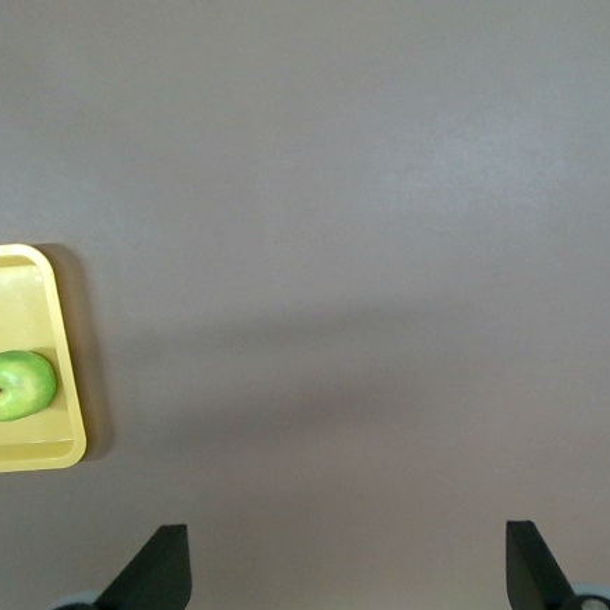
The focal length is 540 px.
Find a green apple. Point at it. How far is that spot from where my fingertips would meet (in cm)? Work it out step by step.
Where the fingertips would meet: at (347, 532), depth ≈ 16.4 cm
Green apple: at (10, 386), depth ≈ 57.3 cm
Forward = object depth - fingertip depth = 57.3 - 16.4 = 40.9 cm
Right of the fingertips ≈ -39.0 cm
Down from the fingertips ≈ -0.6 cm
Total distance = sqrt(forward^2 + right^2 + down^2) = sqrt(40.9^2 + (-39.0)^2 + (-0.6)^2) = 56.5 cm
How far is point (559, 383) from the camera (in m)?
0.619
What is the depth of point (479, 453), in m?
0.639
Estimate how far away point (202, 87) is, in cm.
57.1
